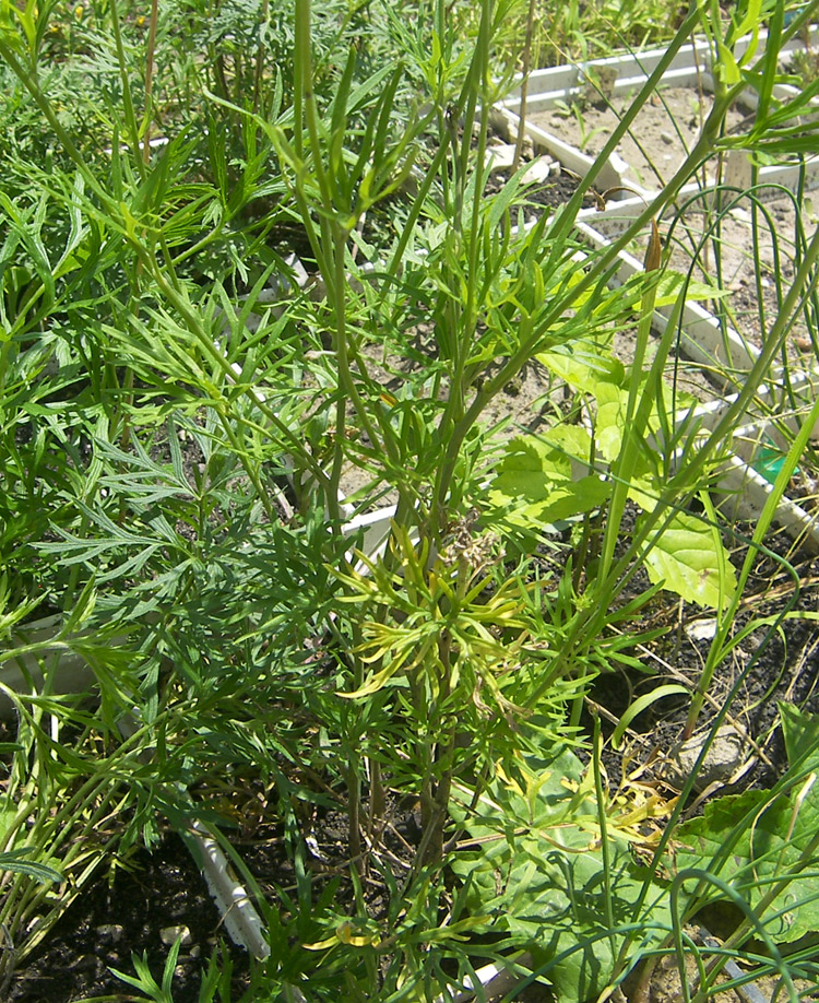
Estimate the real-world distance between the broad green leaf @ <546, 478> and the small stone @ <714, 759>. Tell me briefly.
Just about 25.6 cm.
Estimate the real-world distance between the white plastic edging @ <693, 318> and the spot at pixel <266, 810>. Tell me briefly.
Just about 68.0 cm.
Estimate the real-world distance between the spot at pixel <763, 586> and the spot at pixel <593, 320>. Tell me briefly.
Just about 49.0 cm.
